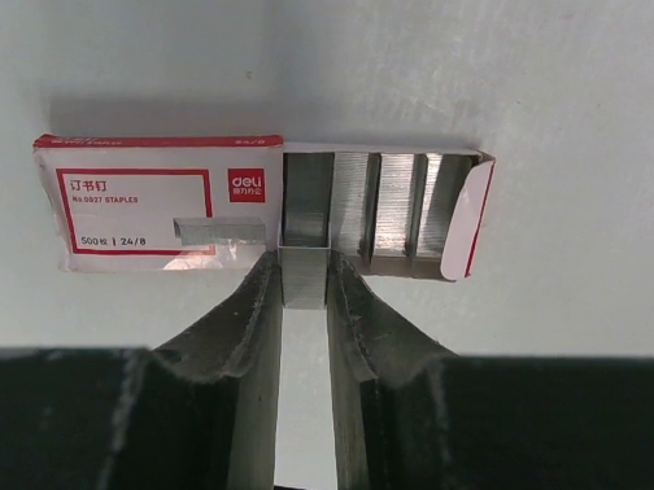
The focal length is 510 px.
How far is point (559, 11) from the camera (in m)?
0.131
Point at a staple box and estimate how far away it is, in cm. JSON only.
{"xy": [155, 202], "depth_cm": 14.3}
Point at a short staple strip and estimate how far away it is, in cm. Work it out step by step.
Location: (304, 280)
Endpoints: (304, 246), (304, 309)
Size in the image = 309 - 246 = 63 px
Actual size ≈ 1.8 cm
Depth = focal length × actual size / size in the image = 510 × 1.8 / 63 = 14.6 cm
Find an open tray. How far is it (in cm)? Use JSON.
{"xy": [388, 202], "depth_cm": 14.9}
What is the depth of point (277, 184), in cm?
14.0
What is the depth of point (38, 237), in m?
0.162
